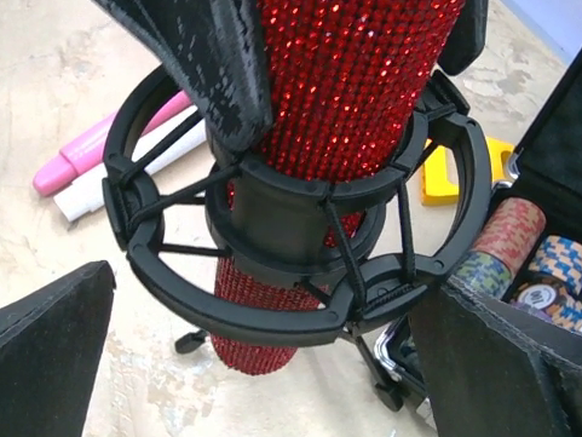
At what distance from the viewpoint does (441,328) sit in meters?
0.13

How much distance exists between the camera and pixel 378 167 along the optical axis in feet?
0.44

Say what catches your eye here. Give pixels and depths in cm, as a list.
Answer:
- red microphone (345, 44): 10.2 cm

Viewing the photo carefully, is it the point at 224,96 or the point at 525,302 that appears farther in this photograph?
the point at 525,302

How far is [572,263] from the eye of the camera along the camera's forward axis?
1.337 feet

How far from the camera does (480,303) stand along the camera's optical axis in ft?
0.36

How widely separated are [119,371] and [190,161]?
0.20 metres

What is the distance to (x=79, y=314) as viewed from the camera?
121 millimetres

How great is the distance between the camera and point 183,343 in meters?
0.39

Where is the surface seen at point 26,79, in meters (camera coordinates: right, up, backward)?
(-0.284, 0.149, -0.541)

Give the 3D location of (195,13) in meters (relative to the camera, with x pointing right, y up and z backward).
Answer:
(-0.018, 0.038, -0.097)

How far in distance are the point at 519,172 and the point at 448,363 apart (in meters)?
0.38

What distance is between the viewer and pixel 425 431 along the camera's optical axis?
374mm

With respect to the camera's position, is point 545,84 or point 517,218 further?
point 545,84

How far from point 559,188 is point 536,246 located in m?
0.06

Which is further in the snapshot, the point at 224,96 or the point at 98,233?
the point at 98,233

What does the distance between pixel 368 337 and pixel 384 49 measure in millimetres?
331

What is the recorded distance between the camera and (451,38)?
0.14m
